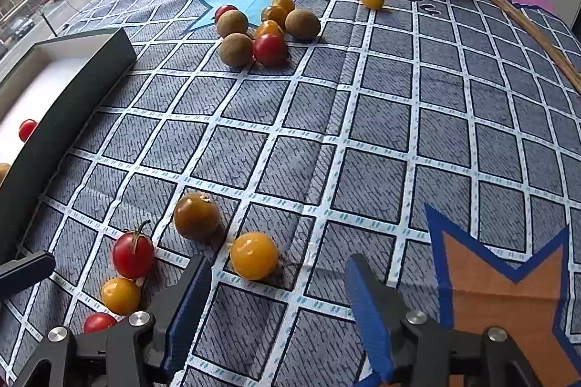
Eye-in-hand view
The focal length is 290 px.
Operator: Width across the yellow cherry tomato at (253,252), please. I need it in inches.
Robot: 0.8
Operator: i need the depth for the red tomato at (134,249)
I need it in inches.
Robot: 4.9
